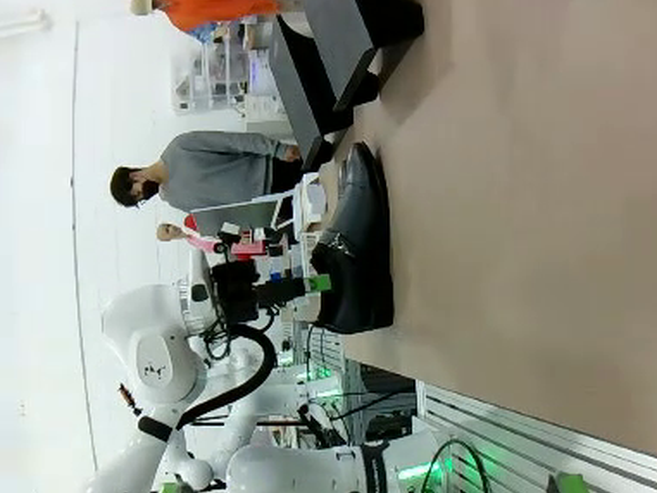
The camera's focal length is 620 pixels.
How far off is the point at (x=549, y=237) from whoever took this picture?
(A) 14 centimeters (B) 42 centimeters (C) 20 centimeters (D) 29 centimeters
B
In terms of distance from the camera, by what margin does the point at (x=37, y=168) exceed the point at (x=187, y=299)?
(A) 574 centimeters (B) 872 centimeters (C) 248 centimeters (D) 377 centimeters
D
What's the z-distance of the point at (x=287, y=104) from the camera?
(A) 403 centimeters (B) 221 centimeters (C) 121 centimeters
C
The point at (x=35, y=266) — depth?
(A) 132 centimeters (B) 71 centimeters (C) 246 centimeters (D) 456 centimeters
D
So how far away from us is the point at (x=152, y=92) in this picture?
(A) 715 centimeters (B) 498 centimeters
B
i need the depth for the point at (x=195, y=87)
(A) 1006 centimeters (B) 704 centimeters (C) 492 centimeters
C
